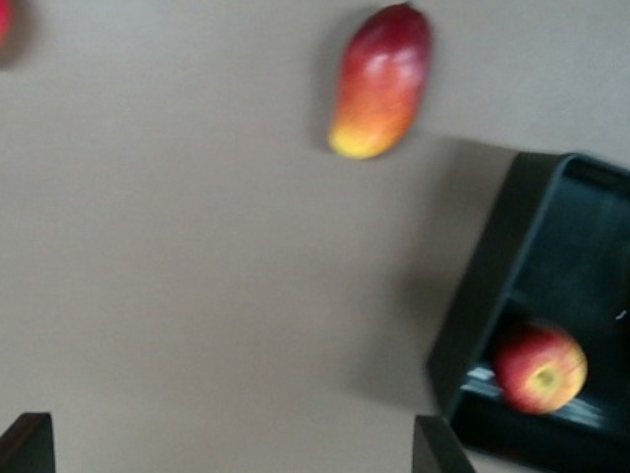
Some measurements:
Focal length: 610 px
Q: Given 30cm, is the spot at pixel column 411, row 301 nearer the camera than that? Write 1 for yes and 0 for no.
A: 0
Q: Where in the image can you see the tape? Write NOT_FOUND for anything that's not in the picture.
A: NOT_FOUND
Q: Is the box at column 504, row 279 less than 100cm out from the lens? Write 1 for yes and 0 for no. Write NOT_FOUND for anything that's not in the picture.
A: 1
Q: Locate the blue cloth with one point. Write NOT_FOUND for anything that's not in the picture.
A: NOT_FOUND
Q: Is it more than 100cm from the camera to the spot at pixel column 71, row 383? Write 1 for yes and 0 for no.
A: 0
